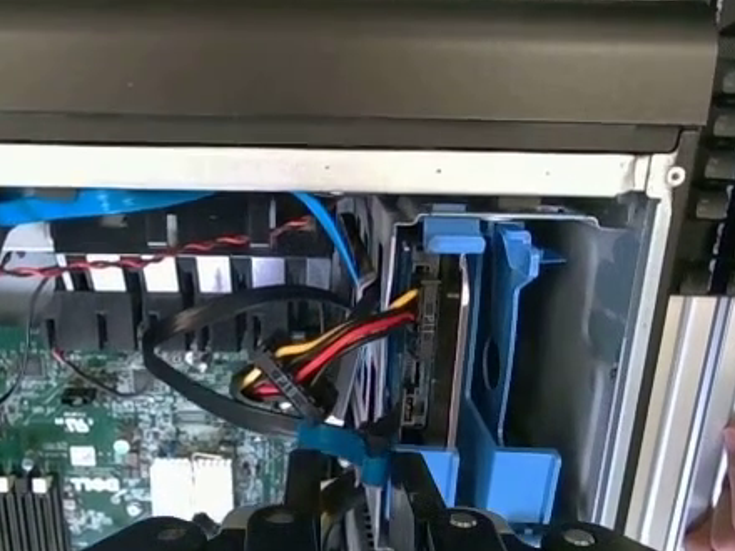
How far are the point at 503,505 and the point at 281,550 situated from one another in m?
0.144

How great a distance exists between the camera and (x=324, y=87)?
0.530 ft

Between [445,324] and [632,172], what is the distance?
66mm

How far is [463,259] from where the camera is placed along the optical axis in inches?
7.94

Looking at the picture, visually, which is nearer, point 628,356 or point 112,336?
point 628,356

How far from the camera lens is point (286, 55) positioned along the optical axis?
6.26 inches

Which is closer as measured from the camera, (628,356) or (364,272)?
(628,356)

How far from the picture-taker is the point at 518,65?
0.166 metres

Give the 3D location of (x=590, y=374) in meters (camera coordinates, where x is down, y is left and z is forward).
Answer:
(0.033, -0.074, 0.226)

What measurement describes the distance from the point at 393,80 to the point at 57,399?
0.273 meters

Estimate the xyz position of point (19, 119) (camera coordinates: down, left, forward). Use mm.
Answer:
(-39, 87, 157)

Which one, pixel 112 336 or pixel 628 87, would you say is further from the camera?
pixel 112 336

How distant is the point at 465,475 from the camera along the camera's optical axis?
0.772 feet

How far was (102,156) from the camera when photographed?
0.531 feet

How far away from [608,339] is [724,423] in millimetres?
242

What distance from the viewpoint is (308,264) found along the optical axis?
9.72 inches

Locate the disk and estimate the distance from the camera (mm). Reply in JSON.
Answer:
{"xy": [440, 364], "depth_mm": 206}

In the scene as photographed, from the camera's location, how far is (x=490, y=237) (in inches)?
9.26
